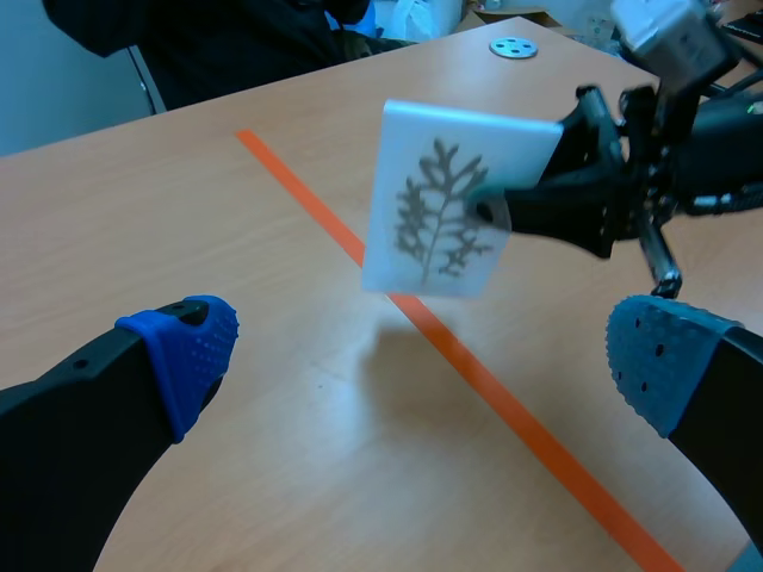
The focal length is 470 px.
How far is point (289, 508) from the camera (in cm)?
28.3
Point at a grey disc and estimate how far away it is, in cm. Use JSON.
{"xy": [518, 48], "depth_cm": 67.4}
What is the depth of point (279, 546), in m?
0.270
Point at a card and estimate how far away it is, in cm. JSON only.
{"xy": [441, 154], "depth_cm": 25.4}
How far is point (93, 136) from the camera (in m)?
0.521
